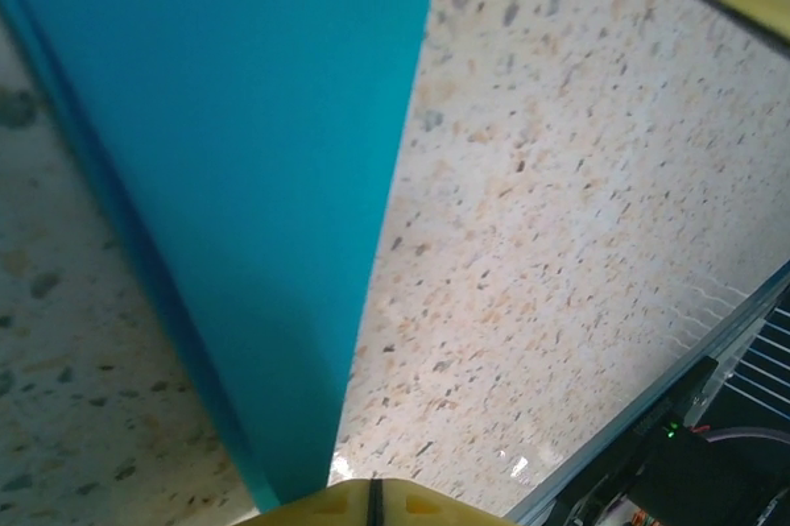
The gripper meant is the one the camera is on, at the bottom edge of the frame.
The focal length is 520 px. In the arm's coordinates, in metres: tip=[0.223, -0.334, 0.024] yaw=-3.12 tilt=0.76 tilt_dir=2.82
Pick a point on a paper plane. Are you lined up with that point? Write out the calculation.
Paper plane: at (251, 198)
Where the gripper would land if it went straight down: (329, 456)
Error right in the picture ≈ -0.008 m
Error up in the picture ≈ 0.059 m
Picture right, in the arm's axes = (cos(yaw), sin(yaw)) = (cos(-3.12), sin(-3.12)) = (-1.000, -0.022)
Picture up, in the arm's axes = (-sin(yaw), cos(yaw)) = (0.022, -1.000)
Move = error right × picture right + error up × picture up = -0.008 × (-1.000, -0.022) + 0.059 × (0.022, -1.000) = (0.009, -0.059) m
Target = tip + move = (0.223, -0.334) + (0.009, -0.059) = (0.232, -0.393) m
Length of the move = √(0.009² + (-0.059)²) = 0.060 m
Lined up (within 0.02 m)? 0.060 ≥ 0.02, so no
